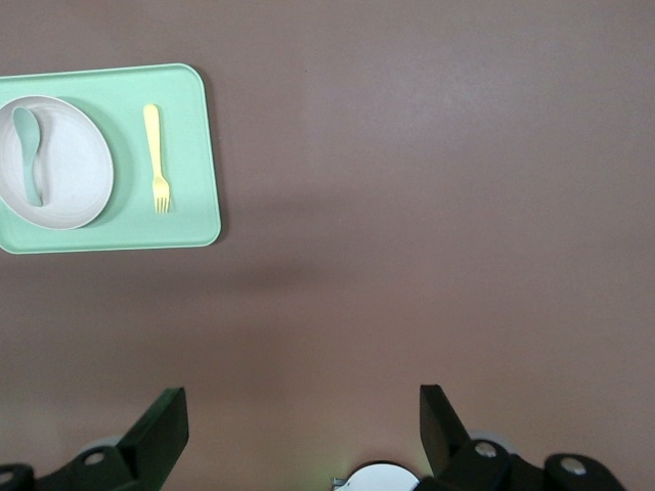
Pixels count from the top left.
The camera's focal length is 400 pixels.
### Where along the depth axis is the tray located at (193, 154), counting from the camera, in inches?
23.1 inches

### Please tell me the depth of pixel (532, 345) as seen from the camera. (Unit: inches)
24.4 inches

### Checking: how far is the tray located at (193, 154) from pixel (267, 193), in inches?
4.8 inches

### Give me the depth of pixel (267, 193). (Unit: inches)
23.3 inches

